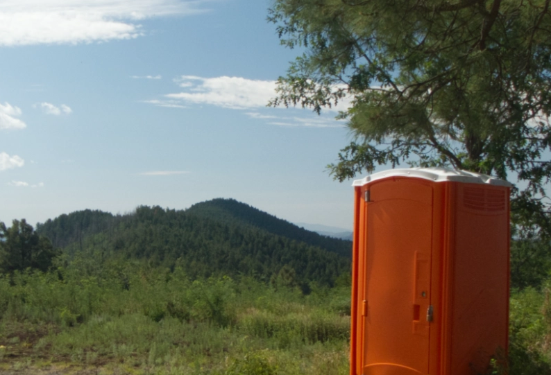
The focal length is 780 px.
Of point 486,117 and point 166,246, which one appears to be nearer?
point 486,117

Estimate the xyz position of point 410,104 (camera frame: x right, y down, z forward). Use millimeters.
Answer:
(1091, -676, 6631)

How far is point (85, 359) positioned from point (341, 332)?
13.4 feet

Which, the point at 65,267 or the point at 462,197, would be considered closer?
the point at 462,197

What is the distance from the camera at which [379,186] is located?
6624 mm

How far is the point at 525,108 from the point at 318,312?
7.15 meters

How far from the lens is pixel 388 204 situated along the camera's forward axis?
6552 millimetres

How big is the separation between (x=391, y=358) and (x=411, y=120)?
6.49 feet

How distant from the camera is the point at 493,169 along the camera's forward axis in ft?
39.6

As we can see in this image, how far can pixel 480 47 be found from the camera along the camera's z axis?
614 cm

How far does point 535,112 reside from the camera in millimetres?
7612

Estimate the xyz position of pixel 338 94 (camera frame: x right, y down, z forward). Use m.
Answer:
(0.98, -1.48, 12.85)

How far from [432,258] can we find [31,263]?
77.7 feet

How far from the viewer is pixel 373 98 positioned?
682 cm

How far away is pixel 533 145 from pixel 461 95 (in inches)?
256

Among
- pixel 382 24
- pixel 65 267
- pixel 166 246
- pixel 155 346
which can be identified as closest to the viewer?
pixel 382 24

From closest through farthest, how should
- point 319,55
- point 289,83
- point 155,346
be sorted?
point 319,55 → point 155,346 → point 289,83

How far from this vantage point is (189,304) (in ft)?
44.5

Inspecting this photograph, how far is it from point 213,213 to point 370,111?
2789 inches

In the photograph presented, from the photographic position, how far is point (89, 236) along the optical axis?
60.7 meters

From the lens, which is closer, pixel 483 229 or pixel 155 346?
pixel 483 229

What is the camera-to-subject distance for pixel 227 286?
14524 millimetres

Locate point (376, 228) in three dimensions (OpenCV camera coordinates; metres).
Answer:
(0.82, 0.35, 6.59)
